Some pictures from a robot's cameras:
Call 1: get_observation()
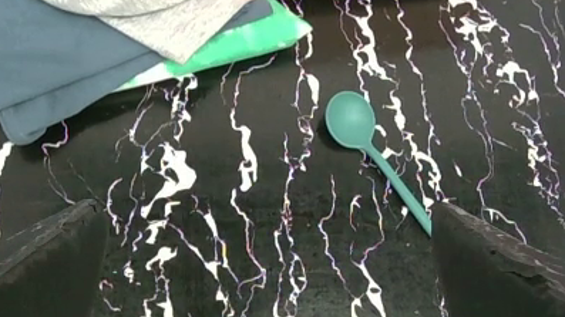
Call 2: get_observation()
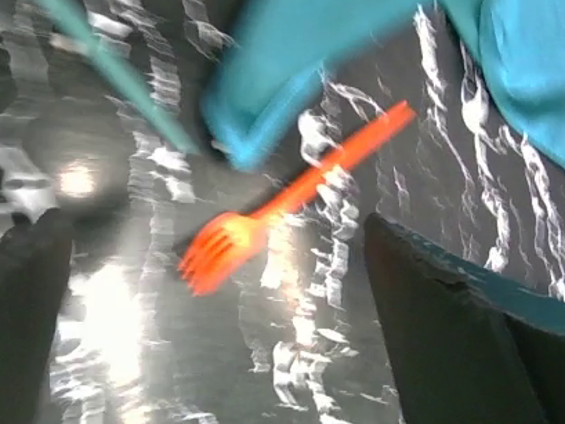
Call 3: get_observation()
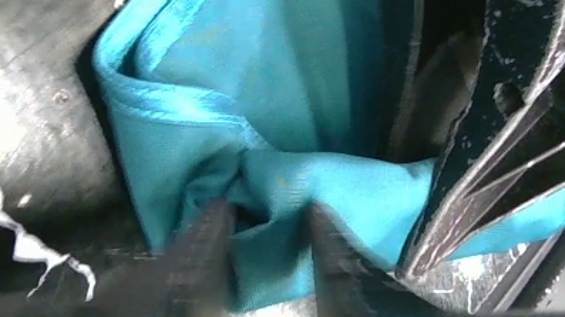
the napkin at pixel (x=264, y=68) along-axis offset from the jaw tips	2.0 in
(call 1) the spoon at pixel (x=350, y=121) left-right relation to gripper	Right
